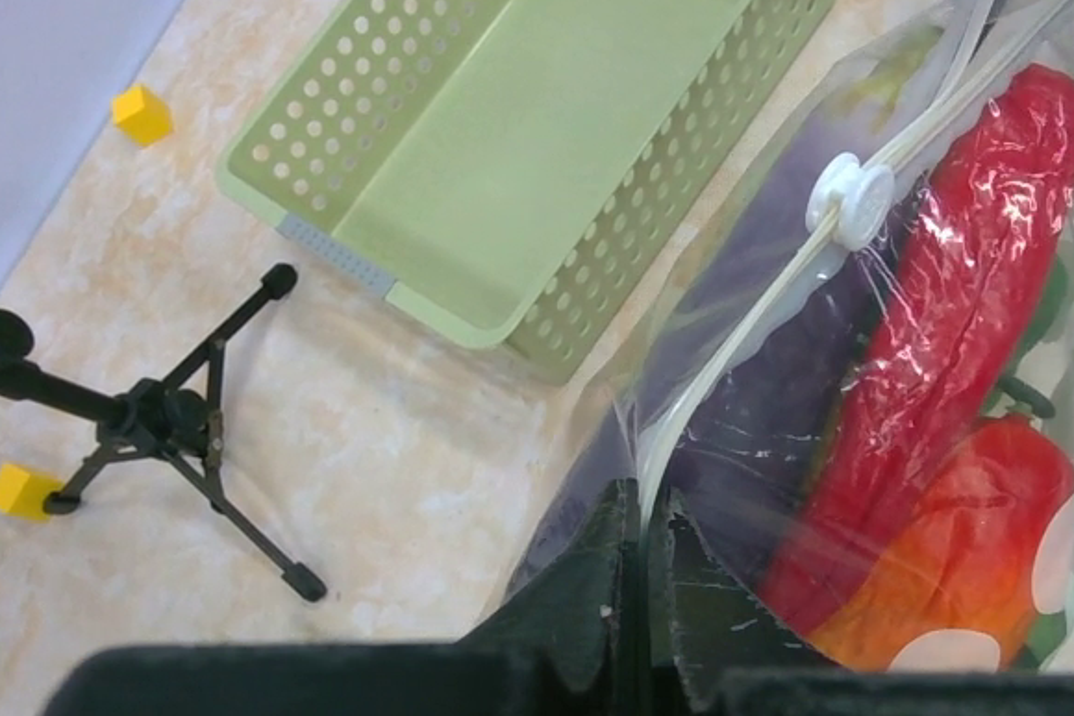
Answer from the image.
Input: How long is it, the red chili? Use m. Digits only.
Output: 0.126
Input: Depth reading at the red chili? Use m. Digits only.
Output: 0.163
Input: So which is further, the basket or the bag?
Output: basket
